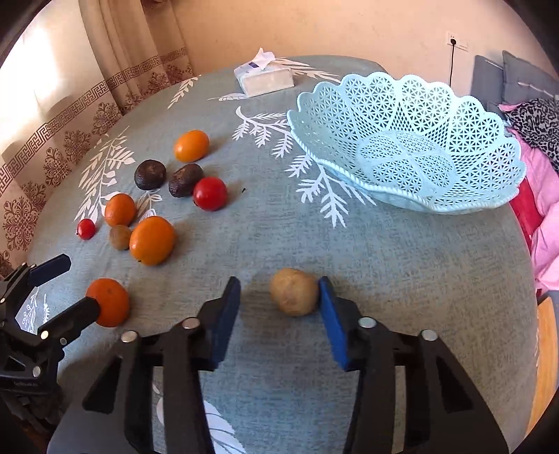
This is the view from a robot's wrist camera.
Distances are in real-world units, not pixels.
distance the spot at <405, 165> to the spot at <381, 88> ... 0.116 m.
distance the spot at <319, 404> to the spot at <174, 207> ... 0.203 m.
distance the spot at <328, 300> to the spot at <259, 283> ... 0.051 m.
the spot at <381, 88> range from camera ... 0.196 m.
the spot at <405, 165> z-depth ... 0.166 m.
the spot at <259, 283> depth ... 0.135 m.
